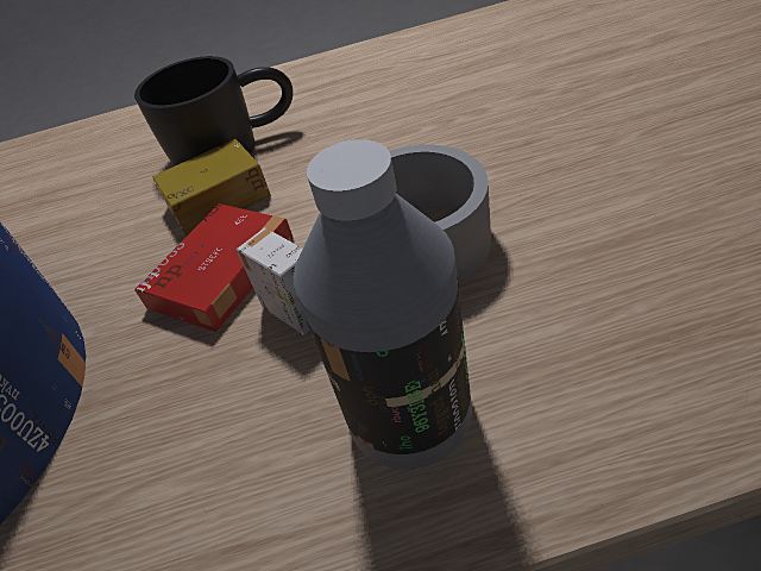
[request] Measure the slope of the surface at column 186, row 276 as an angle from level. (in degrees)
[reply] 0
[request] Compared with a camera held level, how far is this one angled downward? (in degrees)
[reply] 45
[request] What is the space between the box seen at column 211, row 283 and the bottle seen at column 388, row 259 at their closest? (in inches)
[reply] 4
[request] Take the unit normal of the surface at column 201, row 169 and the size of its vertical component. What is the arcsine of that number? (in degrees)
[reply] 90
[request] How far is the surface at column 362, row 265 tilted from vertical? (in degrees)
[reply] 32
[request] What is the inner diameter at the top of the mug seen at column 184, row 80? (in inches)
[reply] 3
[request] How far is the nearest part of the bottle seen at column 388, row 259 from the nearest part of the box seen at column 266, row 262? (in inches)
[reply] 2
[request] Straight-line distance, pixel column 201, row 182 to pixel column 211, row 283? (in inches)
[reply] 4
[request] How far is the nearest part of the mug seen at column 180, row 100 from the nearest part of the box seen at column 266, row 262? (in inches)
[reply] 6
